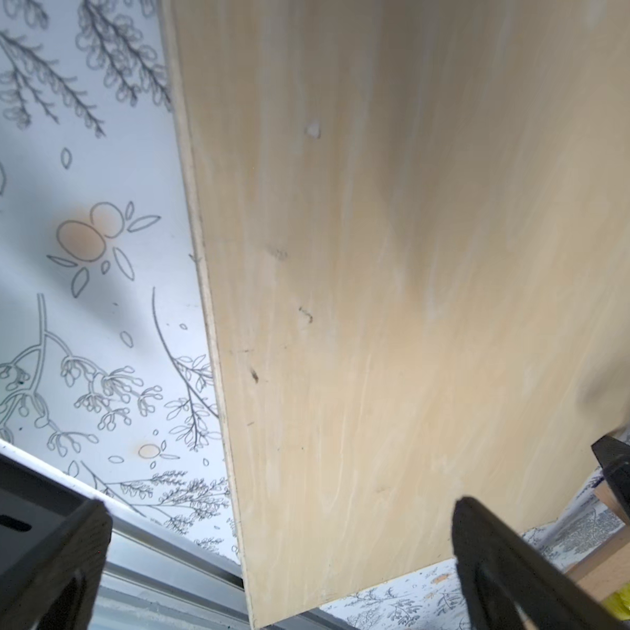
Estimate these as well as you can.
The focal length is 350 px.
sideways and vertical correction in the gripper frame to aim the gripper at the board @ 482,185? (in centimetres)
7 centimetres to the right, 7 centimetres up
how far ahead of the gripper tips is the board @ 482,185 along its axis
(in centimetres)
7 centimetres
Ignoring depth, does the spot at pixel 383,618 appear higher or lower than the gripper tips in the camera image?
lower
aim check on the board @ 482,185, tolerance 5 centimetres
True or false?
false
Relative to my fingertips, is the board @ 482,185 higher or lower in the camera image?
higher
